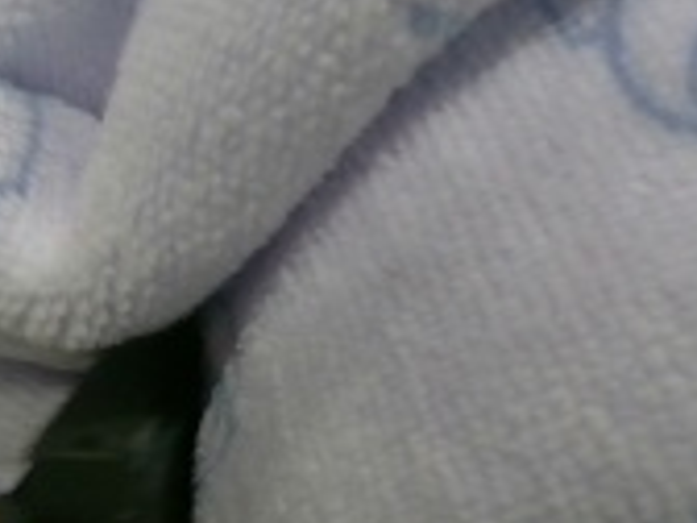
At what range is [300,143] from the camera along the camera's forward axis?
69 mm

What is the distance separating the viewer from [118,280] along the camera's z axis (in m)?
0.075

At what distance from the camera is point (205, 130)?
0.226 feet

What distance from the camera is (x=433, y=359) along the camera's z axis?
0.215 feet

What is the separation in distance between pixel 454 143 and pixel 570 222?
0.011 metres

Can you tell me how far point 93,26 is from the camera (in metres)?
0.080

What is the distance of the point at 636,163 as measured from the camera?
64 mm

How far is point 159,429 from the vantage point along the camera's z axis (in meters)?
0.076

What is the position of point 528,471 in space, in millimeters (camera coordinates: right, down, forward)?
(13, 14, 60)

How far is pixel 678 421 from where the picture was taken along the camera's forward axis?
0.059 meters

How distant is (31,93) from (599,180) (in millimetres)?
51

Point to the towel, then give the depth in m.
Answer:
(599, 475), 0.059 m

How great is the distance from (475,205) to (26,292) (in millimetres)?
39

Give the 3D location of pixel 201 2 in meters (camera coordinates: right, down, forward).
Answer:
(-0.011, -0.019, 0.068)

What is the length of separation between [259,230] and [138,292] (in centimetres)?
1.2
